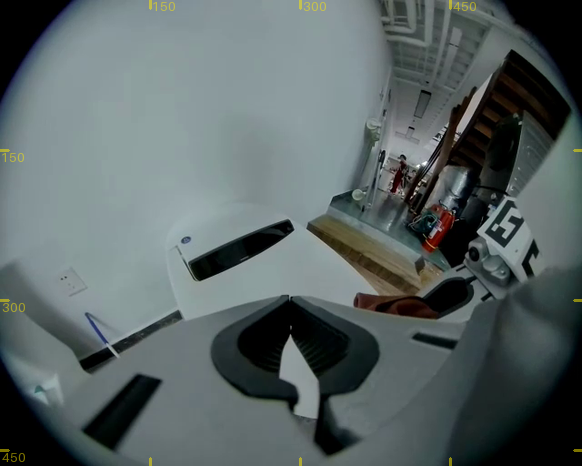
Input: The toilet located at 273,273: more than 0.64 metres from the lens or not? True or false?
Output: False
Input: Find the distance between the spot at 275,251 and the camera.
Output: 0.327 metres
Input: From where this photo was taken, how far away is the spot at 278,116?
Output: 0.410 metres
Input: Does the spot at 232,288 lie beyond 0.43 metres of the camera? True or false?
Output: False
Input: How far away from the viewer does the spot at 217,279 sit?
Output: 0.228 metres
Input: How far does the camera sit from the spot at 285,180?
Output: 0.636 metres
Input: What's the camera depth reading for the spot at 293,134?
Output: 0.512 metres
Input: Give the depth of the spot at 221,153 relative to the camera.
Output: 0.342 metres
